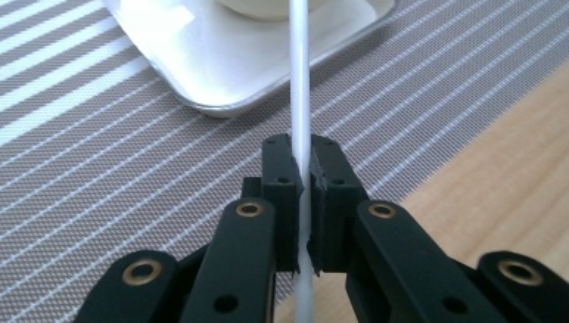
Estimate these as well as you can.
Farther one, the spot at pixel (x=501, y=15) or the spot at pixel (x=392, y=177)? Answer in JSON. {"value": "spot at pixel (x=501, y=15)"}
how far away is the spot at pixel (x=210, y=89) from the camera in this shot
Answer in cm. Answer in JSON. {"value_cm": 18.1}
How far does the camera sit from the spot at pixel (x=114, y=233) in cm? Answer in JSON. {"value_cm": 14.7}
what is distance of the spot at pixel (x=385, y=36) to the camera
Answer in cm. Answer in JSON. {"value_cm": 20.3}
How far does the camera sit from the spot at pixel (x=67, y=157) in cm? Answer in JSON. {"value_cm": 16.4}
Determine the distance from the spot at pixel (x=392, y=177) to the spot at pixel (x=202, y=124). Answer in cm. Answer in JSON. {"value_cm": 10.3}
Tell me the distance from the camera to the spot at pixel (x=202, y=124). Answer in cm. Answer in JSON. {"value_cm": 17.3}
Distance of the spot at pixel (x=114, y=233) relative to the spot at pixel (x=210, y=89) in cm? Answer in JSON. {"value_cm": 9.0}
